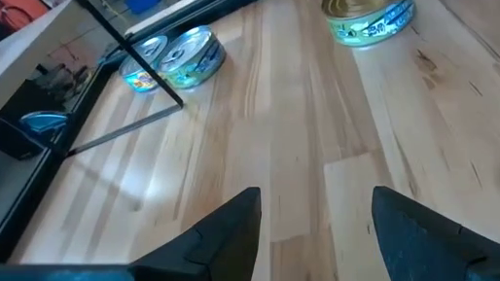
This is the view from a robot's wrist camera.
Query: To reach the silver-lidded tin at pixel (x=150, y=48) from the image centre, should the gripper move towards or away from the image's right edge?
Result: Away from
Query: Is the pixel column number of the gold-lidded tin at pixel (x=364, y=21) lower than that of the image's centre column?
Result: No
